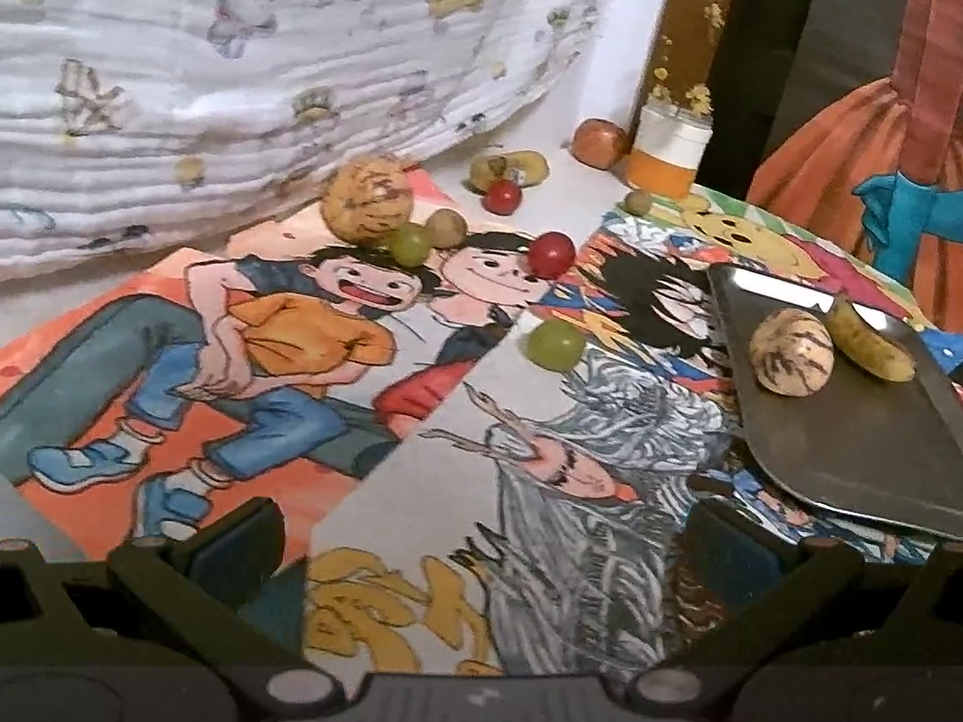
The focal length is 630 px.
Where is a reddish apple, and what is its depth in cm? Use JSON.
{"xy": [600, 142], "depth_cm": 70.3}
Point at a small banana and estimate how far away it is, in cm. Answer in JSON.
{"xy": [871, 343], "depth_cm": 39.4}
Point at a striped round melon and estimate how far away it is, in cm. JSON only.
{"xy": [791, 351], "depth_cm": 32.3}
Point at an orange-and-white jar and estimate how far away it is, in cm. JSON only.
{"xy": [670, 150], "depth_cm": 64.7}
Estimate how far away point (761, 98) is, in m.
0.853
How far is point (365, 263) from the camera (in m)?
0.361
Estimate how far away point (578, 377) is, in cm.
30.6
